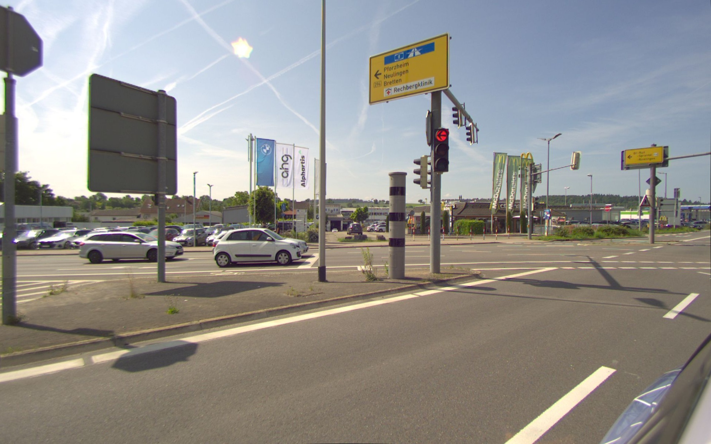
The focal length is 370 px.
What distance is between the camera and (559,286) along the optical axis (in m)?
8.28

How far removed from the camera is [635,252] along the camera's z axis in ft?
56.2

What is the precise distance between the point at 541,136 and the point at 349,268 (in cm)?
2739

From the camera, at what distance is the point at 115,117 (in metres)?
9.45

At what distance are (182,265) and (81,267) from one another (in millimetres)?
4535

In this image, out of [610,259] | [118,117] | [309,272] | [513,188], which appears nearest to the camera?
[118,117]

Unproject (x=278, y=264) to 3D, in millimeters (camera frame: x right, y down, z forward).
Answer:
(-3007, 1876, 15346)

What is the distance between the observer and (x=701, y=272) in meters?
10.5

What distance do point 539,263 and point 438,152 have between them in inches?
249

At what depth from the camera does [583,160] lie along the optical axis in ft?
88.4

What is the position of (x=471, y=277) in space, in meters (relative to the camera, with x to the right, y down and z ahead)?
(3.07, 1.47, 9.38)

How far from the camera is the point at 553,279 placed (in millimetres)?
9285

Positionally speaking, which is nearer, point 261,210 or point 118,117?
point 118,117

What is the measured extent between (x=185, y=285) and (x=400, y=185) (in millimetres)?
5932

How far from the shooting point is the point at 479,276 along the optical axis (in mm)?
9621

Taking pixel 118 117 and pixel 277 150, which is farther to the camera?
pixel 277 150

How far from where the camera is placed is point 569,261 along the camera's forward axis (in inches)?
534

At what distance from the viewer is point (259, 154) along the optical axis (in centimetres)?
2808

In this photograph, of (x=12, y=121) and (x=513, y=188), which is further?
(x=513, y=188)

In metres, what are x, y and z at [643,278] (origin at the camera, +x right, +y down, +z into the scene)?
(7.59, 1.52, 9.55)

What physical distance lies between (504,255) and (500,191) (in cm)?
2688

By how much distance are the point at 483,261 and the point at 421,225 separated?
3047 centimetres

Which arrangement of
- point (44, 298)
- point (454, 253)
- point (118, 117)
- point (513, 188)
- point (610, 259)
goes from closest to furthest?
point (44, 298), point (118, 117), point (610, 259), point (454, 253), point (513, 188)
